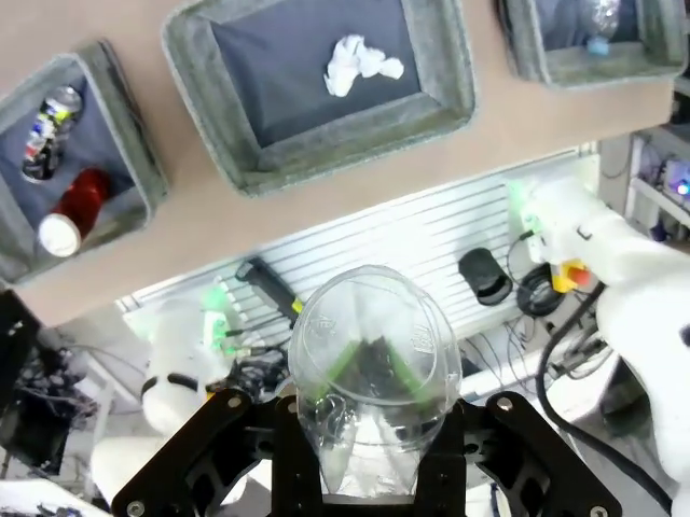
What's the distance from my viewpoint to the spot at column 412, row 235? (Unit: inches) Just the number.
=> 29.5
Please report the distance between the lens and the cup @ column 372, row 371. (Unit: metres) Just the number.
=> 0.103
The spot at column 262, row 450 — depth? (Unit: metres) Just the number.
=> 0.110
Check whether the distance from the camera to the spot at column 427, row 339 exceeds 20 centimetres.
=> No.
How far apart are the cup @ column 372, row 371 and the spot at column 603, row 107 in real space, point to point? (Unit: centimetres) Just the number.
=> 60.7
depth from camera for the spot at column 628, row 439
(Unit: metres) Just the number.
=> 1.945
